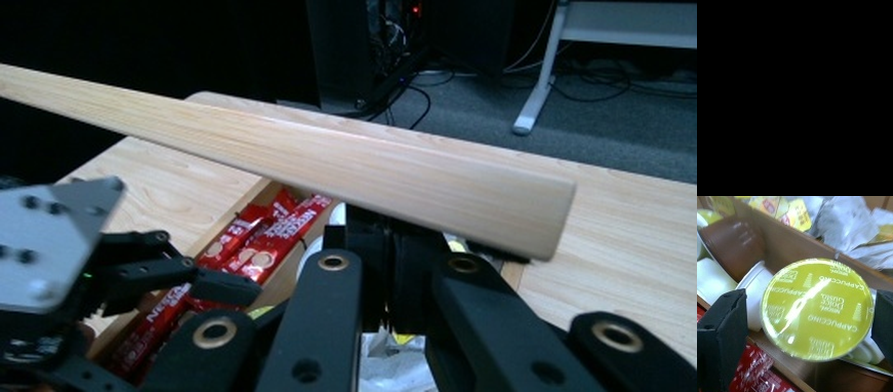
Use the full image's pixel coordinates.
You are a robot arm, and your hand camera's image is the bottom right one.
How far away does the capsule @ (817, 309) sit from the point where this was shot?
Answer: 103 millimetres
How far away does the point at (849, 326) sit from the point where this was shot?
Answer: 99 millimetres
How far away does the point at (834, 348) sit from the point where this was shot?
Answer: 95 millimetres
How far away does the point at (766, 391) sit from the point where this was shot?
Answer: 96 millimetres
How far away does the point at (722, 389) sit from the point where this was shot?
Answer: 64 millimetres
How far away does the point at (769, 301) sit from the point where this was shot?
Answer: 108 millimetres
